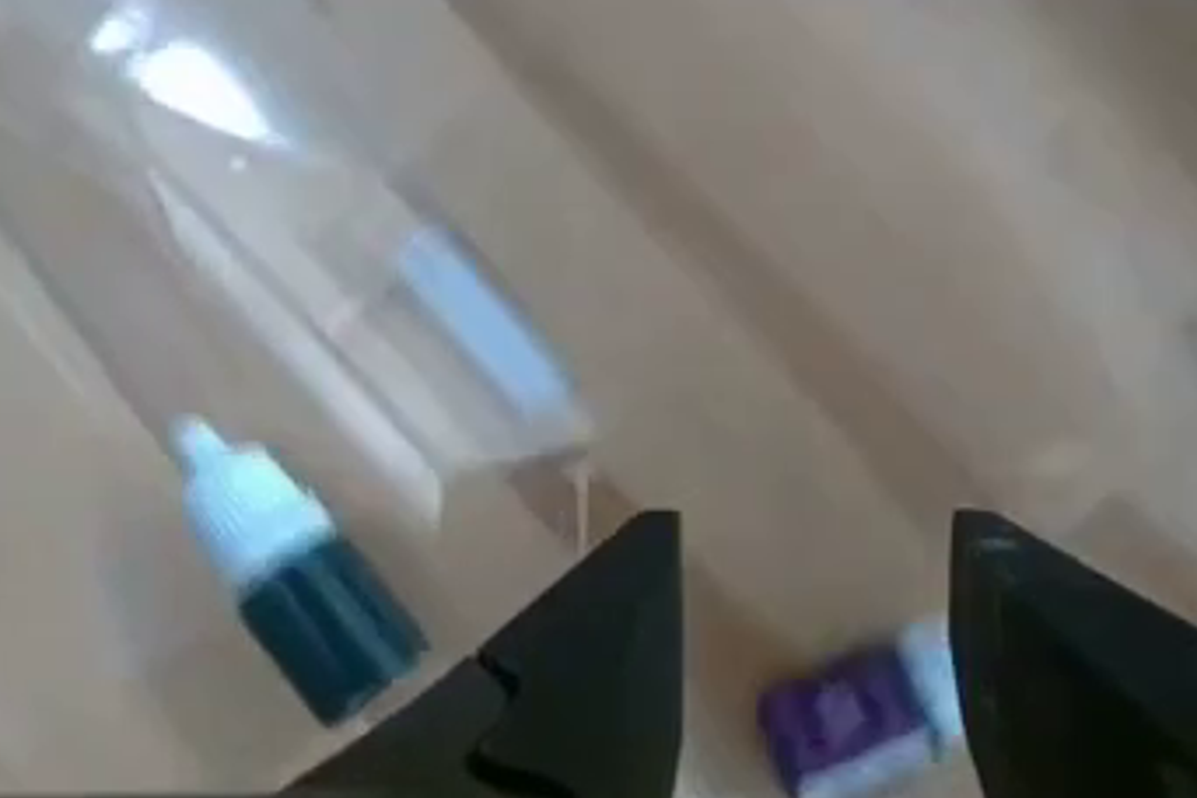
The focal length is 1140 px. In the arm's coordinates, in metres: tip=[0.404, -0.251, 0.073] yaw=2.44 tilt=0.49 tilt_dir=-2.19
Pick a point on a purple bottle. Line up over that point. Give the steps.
Purple bottle: pixel (848, 719)
Spot straight below the gripper: (803, 535)
Offset right in the image: about 0.006 m
Offset up in the image: about -0.027 m
Image right, in the arm's axes = (cos(yaw), sin(yaw)) = (cos(2.44), sin(2.44)) = (-0.764, 0.645)
Image up, in the arm's axes = (-sin(yaw), cos(yaw)) = (-0.645, -0.764)
Move = offset right * image right + offset up * image up = 0.006 * (-0.764, 0.645) + (-0.027) * (-0.645, -0.764) = (0.013, 0.024) m
Target = tip + move = (0.404, -0.251) + (0.013, 0.024) = (0.417, -0.227) m
Length of the move = sqrt(0.013^2 + 0.024^2) = 0.027 m
Lined up already (within 0.02 m)? 0.027 >= 0.02, so no
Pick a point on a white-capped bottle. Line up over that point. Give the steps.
White-capped bottle: pixel (281, 586)
Spot straight below the gripper: (803, 535)
Offset right in the image: about -0.074 m
Offset up in the image: about -0.007 m
Image right, in the arm's axes = (cos(yaw), sin(yaw)) = (cos(2.44), sin(2.44)) = (-0.764, 0.645)
Image up, in the arm's axes = (-sin(yaw), cos(yaw)) = (-0.645, -0.764)
Move = offset right * image right + offset up * image up = -0.074 * (-0.764, 0.645) + (-0.007) * (-0.645, -0.764) = (0.061, -0.042) m
Target = tip + move = (0.404, -0.251) + (0.061, -0.042) = (0.465, -0.293) m
Length of the move = sqrt(0.061^2 + (-0.042)^2) = 0.074 m
Lined up already (within 0.02 m)? 0.074 >= 0.02, so no
